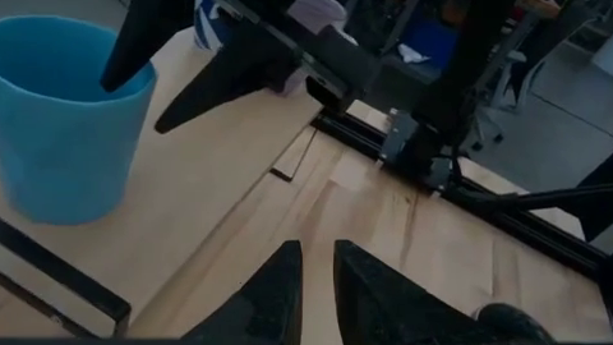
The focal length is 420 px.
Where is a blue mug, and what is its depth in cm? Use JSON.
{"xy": [65, 127], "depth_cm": 20.2}
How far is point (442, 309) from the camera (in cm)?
6.8
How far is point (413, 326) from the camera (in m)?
0.063
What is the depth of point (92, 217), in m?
0.262
